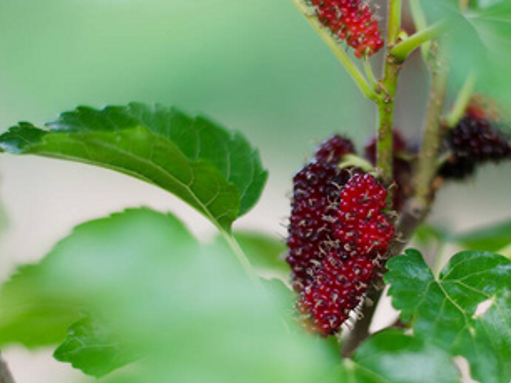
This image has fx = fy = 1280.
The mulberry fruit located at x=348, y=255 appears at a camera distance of 0.219 m.
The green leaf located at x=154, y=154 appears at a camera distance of 0.212 m.
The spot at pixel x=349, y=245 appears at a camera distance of 0.217 m.
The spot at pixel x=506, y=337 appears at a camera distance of 0.211 m.
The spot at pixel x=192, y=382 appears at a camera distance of 0.135 m.
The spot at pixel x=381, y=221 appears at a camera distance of 0.218 m.
